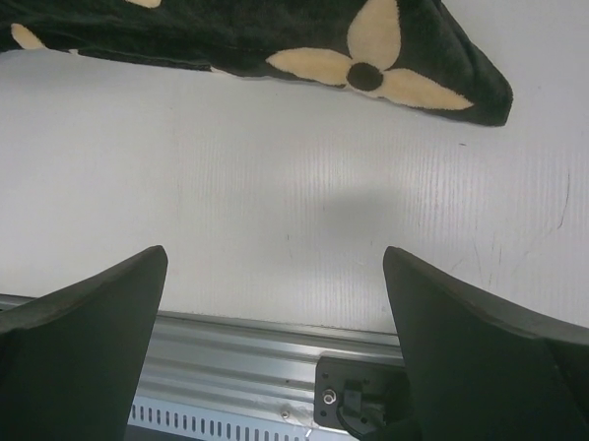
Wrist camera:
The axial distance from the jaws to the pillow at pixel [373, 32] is 19.0 centimeters.
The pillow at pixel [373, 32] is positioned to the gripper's right.
